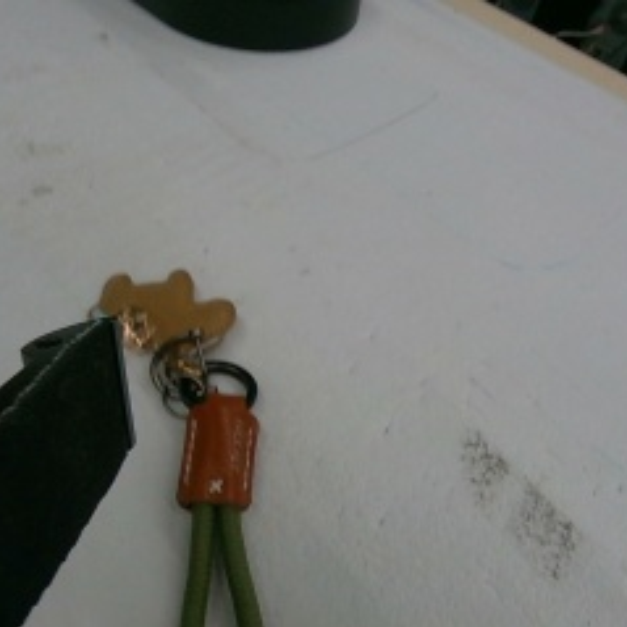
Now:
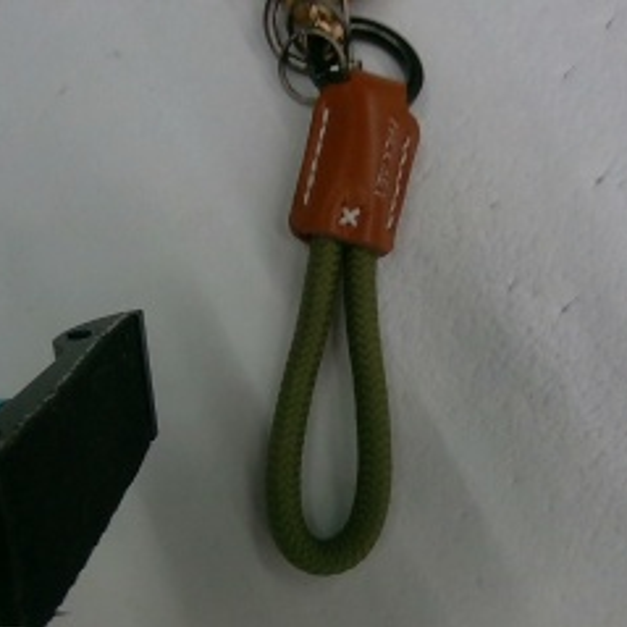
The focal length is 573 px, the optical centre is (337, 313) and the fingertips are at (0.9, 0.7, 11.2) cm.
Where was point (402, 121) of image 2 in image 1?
[245, 419]
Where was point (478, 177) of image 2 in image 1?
[305, 444]
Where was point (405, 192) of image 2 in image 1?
[253, 464]
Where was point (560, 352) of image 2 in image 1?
[384, 554]
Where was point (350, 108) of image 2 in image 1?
[210, 417]
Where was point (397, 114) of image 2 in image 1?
[241, 415]
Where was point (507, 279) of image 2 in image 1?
[337, 509]
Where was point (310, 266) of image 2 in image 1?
[194, 525]
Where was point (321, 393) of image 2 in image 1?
[211, 622]
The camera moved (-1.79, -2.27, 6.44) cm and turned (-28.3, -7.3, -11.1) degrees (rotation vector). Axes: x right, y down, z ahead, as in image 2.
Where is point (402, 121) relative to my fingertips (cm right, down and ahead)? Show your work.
Match in image 1: (245, 419)
Lens distortion: small
With the camera's turn undone = (245, 419) rotated by (28.3, 7.3, 11.1) degrees = (327, 117)
Parallax in x = 327 − 402 = -75 px
Pixels from centre = 327 − 337 = -10 px
Depth = (focal length × move right − pixels from centre × move ahead) / parallax = (573 × (-1.79) − (-10) × 6.44) / (-75) = (-1025.67 − (-64.4)) / (-75) = -961.27 / (-75) = 12.8 cm
Right of the camera = (x − centre x) × depth / focal length = (402 − 337) × 12.8 / 573 = 1.5 cm
Down from the camera = (y − centre y) × depth / focal length = (121 − 313) × 12.8 / 573 = -4.3 cm
Offset = (right, down, depth) − fingertips = (1.5, -4.3, 12.8) − (0.9, 0.7, 11.2) = (0.6, -5.0, 1.6) cm
Would closing now pinch that exact spot? no
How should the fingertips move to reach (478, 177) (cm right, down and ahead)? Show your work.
Match in image 1: (305, 444)
Lens distortion: small
With the camera's turn undone = (305, 444) rotated by (28.3, 7.3, 11.1) degrees = (382, 155)
Parallax in x = 382 − 478 = -96 px
Pixels from centre = 382 − 337 = 45 px
Depth = (focal length × move right − pixels from centre × move ahead) / parallax = (573 × (-1.79) − 45 × 6.44) / (-96) = (-1025.67 − 289.8) / (-96) = -1315.47 / (-96) = 13.7 cm
Right of the camera = (x − centre x) × depth / focal length = (478 − 337) × 13.7 / 573 = 3.4 cm
Down from the camera = (y − centre y) × depth / focal length = (177 − 313) × 13.7 / 573 = -3.3 cm
Offset = (right, down, depth) − fingertips = (3.4, -3.3, 13.7) − (0.9, 0.7, 11.2) = (2.5, -4.0, 2.5) cm
Would closing now pinch that exact spot? no
